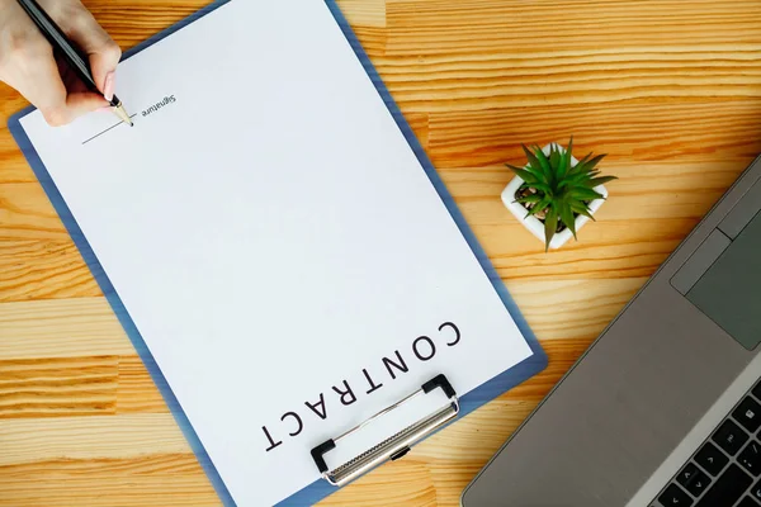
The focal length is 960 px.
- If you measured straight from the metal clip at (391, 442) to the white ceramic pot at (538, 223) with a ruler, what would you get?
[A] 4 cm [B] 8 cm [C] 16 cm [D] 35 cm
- C
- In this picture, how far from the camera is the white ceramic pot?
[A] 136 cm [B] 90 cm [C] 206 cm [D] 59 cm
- D
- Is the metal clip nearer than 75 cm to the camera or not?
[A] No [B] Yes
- B
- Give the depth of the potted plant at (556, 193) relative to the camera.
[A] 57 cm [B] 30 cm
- A
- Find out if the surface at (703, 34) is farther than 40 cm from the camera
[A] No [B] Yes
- B
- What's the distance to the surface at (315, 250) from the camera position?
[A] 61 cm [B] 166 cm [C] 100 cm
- A
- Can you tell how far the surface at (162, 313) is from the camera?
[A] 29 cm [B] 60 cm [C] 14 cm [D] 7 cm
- B
